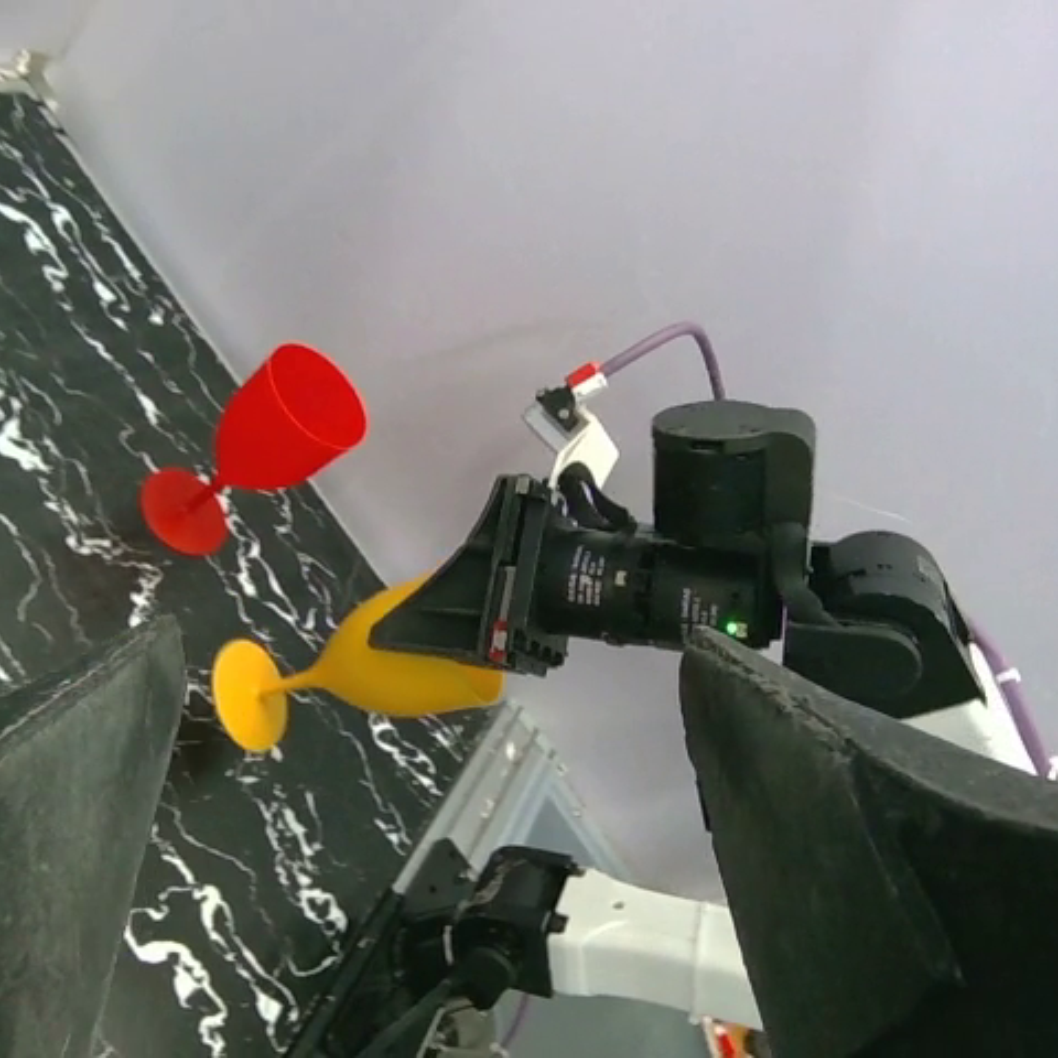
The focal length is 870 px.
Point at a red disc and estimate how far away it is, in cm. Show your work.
Pixel: (181, 508)
Opposite edges: (162, 469), (204, 554)
Span in the image = √((204 − 162)² + (554 − 469)²) = 95 px
Actual span ≈ 7.4 cm
Depth = focal length × actual span ÷ span in the image = 870 × 7.4 ÷ 95 = 67.8 cm
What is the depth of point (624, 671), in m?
0.804
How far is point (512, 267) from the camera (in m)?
0.680
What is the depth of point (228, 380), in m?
0.775
